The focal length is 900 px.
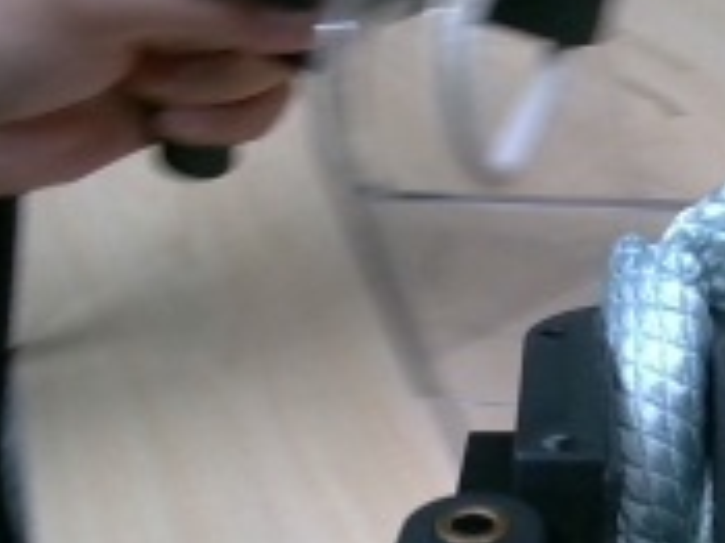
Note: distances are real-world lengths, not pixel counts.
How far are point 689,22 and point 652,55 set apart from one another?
33mm

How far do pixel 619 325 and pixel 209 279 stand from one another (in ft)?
0.892

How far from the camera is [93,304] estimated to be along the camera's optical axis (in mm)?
366

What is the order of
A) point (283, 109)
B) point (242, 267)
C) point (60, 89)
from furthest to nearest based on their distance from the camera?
point (242, 267) > point (283, 109) > point (60, 89)

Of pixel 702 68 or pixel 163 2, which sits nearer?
pixel 163 2

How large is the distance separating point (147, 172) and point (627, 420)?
378mm

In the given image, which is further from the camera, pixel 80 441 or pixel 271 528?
pixel 80 441

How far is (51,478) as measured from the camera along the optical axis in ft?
0.970

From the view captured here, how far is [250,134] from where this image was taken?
0.272 metres

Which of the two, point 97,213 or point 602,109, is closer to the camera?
point 602,109

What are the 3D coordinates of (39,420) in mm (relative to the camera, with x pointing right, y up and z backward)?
(-102, -49, -321)

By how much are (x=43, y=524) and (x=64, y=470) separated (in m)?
0.020

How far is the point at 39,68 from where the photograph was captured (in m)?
0.241

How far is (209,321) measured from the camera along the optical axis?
1.098 feet

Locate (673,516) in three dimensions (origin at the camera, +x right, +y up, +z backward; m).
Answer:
(0.030, -0.024, -0.083)

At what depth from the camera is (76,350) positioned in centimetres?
34.5

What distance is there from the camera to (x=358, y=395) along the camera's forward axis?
0.281m

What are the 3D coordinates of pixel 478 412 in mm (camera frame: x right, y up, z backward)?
(34, -41, -258)

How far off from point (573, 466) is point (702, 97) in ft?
1.050

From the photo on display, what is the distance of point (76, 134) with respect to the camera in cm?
27.2

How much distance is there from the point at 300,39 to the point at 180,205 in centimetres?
19.1

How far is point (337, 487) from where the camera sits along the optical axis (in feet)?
0.837

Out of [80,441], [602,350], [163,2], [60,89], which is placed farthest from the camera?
[80,441]
